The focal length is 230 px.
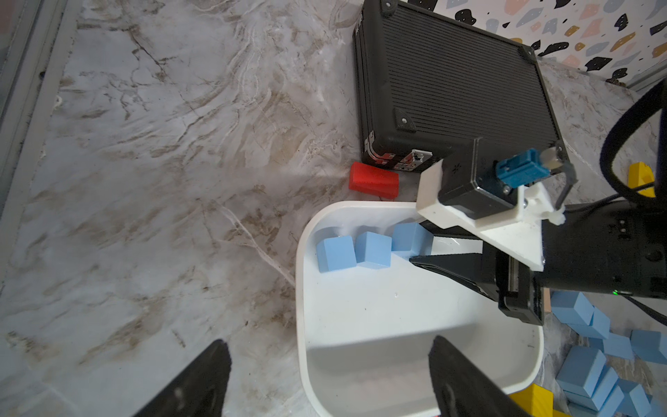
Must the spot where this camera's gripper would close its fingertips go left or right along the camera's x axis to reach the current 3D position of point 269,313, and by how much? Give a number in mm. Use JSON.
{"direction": "left", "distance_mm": 58}

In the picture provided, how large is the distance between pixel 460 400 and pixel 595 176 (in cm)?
62.8

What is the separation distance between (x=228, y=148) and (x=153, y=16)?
0.559 feet

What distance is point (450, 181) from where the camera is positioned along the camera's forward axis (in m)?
0.130

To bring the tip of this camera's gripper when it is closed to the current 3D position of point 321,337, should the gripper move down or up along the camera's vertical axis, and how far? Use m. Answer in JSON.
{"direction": "down", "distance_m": 0.062}

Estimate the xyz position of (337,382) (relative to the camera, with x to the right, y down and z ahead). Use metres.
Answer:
(0.008, 0.146, 0.218)

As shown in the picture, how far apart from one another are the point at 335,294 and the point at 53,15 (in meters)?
0.390

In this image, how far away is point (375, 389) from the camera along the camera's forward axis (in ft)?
0.718

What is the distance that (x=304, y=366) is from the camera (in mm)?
163

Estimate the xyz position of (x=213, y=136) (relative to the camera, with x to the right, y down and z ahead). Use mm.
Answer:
(-124, -79, 250)

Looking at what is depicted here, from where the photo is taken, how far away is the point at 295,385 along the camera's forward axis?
0.216 m

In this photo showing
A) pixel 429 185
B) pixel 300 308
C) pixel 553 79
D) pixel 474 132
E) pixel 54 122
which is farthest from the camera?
pixel 553 79

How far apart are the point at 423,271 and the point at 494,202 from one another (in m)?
0.174

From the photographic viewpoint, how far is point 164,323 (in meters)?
0.198

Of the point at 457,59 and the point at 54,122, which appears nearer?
the point at 54,122

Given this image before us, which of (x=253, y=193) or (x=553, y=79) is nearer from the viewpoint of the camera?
(x=253, y=193)

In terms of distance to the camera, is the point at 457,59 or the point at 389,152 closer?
the point at 389,152

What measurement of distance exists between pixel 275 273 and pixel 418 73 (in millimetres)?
271

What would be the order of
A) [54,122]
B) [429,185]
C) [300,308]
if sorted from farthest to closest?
[54,122] → [300,308] → [429,185]

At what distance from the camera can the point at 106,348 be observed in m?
0.184

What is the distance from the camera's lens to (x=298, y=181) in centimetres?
26.6

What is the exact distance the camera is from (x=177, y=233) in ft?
0.714

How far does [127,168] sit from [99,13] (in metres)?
0.171

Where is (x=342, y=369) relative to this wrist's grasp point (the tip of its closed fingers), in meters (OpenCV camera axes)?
(0.012, 0.090, 0.132)

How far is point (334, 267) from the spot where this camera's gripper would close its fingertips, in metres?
0.126

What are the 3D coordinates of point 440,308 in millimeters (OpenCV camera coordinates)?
(130, 104, 276)

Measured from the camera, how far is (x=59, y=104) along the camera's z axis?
0.215 meters
